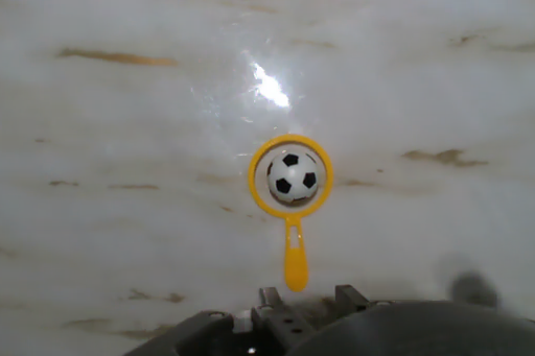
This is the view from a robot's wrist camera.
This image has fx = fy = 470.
1. For this image, determine the depth of the ball. I need it in inches. Round it. Number only.
12
2. Tell me if the ball is wider than 0.7 inches.
yes
